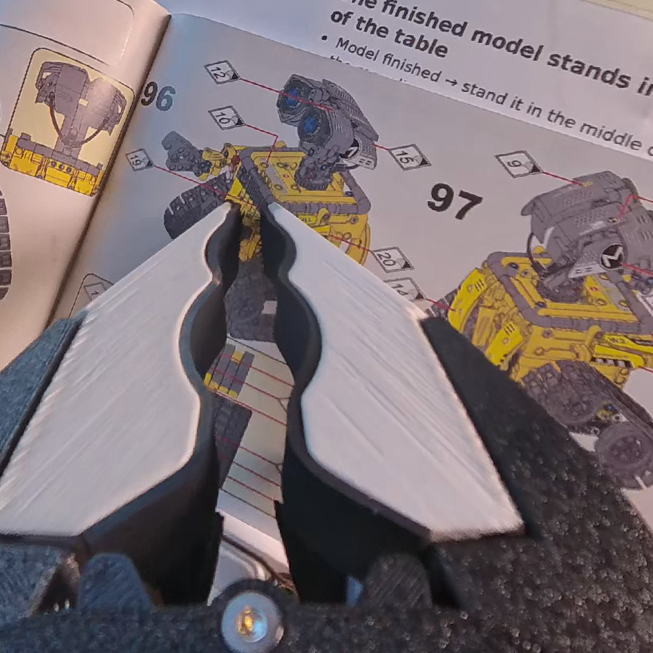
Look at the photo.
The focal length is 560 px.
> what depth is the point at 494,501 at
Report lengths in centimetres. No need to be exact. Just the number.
7
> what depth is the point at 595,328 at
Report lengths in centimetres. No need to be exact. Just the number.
14
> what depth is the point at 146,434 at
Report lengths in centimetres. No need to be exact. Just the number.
7
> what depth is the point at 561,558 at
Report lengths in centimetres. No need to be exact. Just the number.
7
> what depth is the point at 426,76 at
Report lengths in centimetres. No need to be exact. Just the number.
15
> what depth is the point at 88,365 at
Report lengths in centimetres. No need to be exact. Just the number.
8
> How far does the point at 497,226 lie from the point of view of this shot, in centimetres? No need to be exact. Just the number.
14
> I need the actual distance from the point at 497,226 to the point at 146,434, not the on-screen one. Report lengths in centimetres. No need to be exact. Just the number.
10
